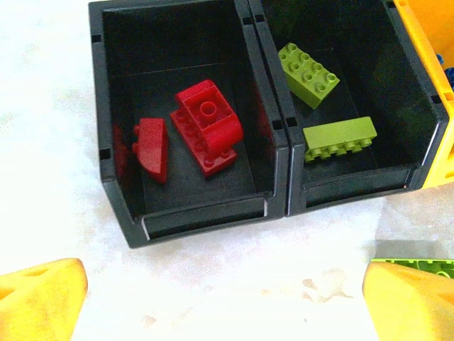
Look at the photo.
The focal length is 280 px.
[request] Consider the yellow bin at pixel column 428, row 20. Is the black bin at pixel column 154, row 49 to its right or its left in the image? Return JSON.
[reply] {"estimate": "left"}
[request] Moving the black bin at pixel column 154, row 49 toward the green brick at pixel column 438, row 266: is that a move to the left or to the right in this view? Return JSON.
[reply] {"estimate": "right"}
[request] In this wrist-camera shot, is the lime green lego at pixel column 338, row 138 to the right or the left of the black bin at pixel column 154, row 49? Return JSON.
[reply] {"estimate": "right"}
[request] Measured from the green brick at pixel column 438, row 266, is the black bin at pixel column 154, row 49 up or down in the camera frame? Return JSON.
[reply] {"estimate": "up"}
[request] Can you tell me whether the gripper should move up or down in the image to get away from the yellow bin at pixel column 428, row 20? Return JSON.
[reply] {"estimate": "down"}
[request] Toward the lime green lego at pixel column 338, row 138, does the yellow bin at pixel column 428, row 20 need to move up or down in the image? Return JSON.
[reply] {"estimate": "down"}
